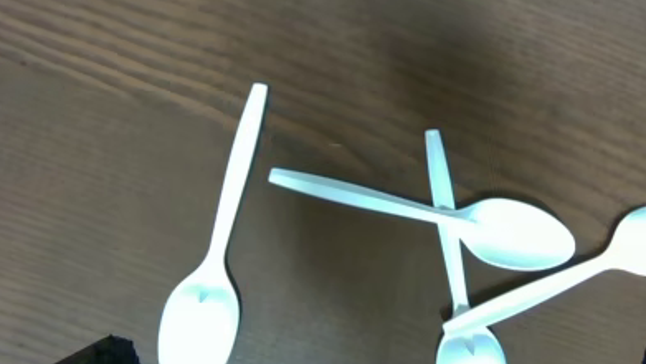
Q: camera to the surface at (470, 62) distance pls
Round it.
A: ~32 centimetres
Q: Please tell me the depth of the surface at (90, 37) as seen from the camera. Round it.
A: ~32 centimetres
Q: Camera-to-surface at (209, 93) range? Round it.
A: ~32 centimetres
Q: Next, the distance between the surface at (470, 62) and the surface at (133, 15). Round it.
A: ~20 centimetres
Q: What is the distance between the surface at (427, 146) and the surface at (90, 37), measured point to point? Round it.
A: ~20 centimetres
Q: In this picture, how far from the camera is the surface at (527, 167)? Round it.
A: ~30 centimetres
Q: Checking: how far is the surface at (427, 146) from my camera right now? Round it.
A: ~30 centimetres
